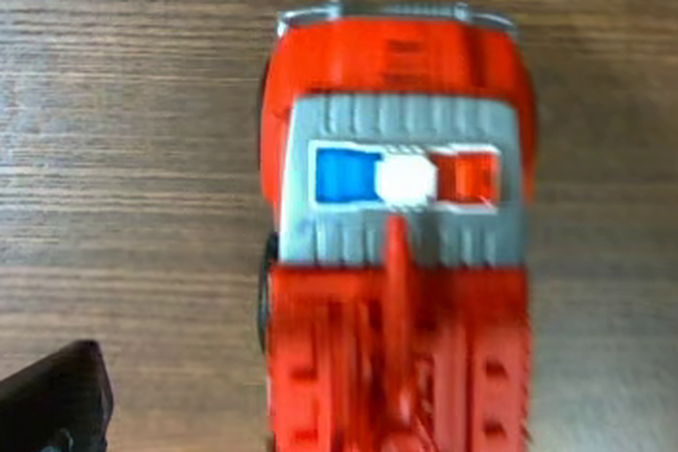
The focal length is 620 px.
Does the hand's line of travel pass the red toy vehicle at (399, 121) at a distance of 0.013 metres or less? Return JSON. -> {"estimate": false}
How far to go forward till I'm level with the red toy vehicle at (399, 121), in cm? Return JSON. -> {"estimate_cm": 2.4}
